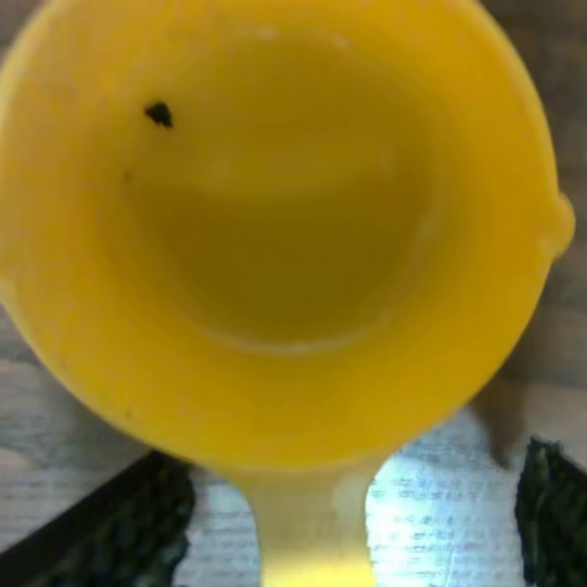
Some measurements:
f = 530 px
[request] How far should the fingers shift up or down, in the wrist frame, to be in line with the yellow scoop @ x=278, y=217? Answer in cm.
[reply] up by 4.5 cm
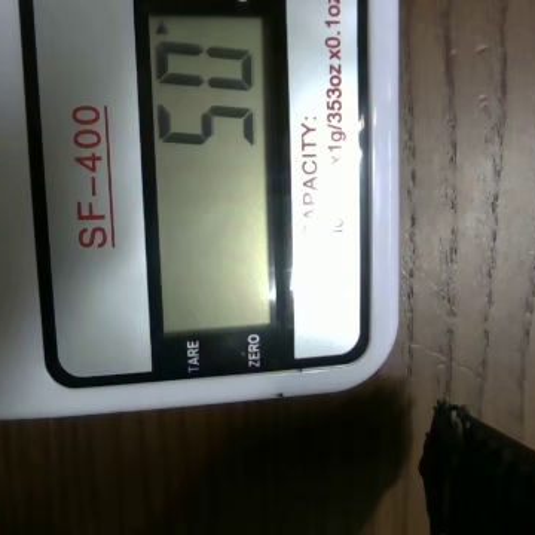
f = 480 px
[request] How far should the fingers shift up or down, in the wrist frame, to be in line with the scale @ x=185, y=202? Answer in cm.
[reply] up by 4.6 cm
